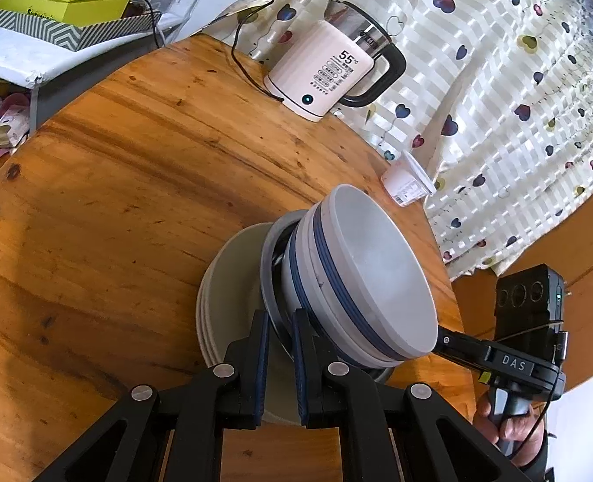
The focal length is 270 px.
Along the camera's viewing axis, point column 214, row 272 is 15 centimetres out.
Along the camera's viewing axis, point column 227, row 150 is 27 centimetres out.
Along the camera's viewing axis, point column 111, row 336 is 12 centimetres out.
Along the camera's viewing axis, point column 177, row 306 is 16 centimetres out.
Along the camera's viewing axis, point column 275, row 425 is 15 centimetres out.
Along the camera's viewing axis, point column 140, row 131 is 20 centimetres out.
